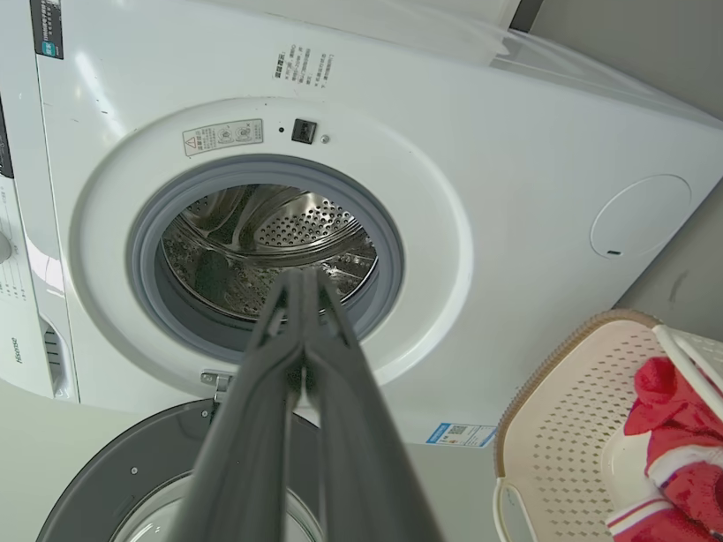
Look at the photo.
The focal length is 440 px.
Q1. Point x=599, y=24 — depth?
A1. 76.9 centimetres

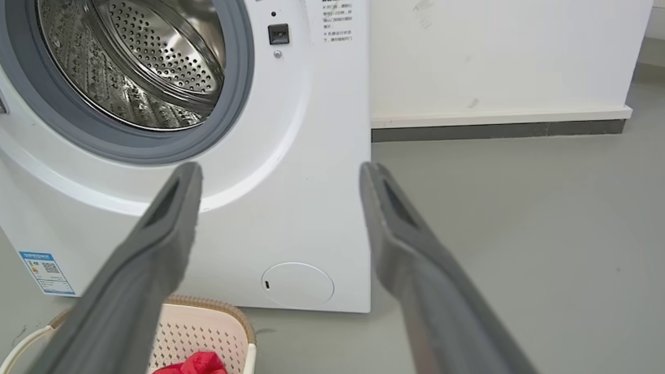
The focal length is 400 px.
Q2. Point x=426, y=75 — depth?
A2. 105.7 centimetres

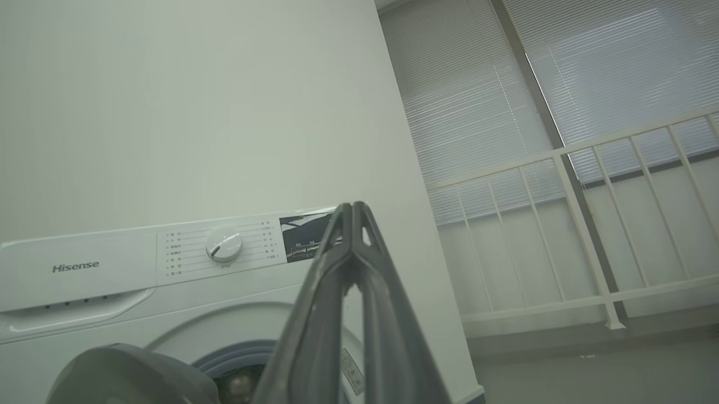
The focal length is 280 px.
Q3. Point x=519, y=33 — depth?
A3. 147.8 centimetres

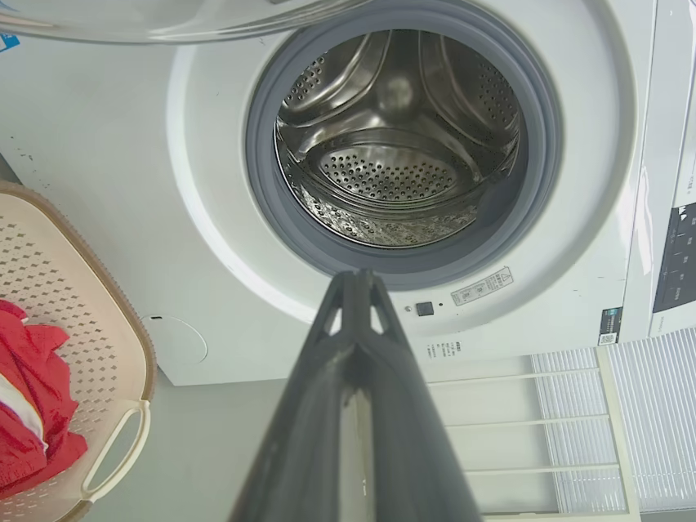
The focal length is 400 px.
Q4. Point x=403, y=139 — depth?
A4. 46.3 centimetres

